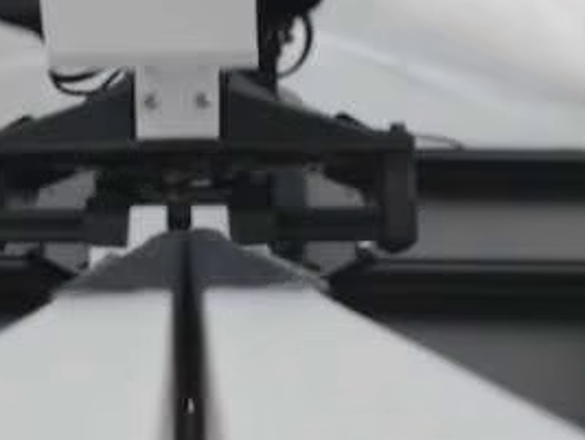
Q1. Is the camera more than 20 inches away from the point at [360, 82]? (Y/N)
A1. Y

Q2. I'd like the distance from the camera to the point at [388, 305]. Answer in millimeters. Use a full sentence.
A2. Measured from the camera, the point at [388, 305] is 771 millimeters away.

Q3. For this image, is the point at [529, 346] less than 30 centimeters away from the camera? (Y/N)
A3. N

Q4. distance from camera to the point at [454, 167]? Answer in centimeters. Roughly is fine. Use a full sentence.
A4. The point at [454, 167] sits 92 centimeters from the camera.

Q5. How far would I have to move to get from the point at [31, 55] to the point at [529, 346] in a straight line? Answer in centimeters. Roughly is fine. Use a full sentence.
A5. The distance separating the point at [31, 55] and the point at [529, 346] is roughly 41 centimeters.

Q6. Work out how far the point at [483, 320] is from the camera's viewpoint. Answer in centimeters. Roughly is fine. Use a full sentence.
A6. The point at [483, 320] is at a depth of 76 centimeters.

